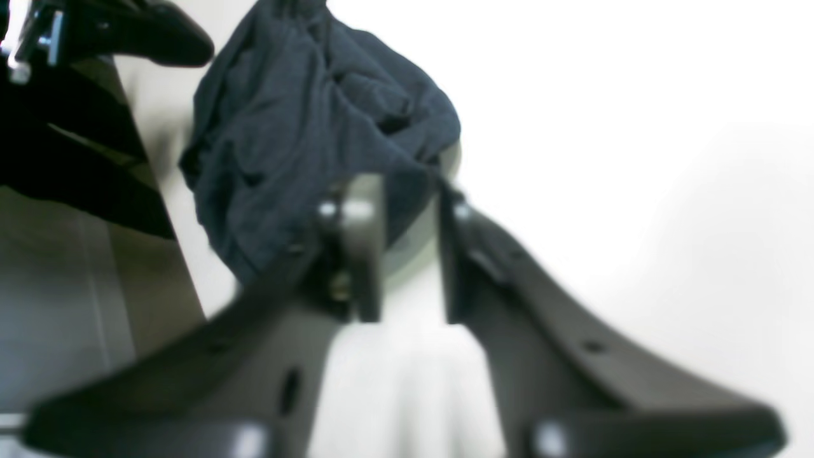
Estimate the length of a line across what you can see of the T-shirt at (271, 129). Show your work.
Physical size ≈ 19.1 cm
Opposite edges: (186, 181), (397, 53)
Size in pixels = √((397 − 186)² + (181 − 53)²) = 247 px
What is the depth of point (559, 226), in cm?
18.9
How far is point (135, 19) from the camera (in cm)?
23.3
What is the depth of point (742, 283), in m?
0.16
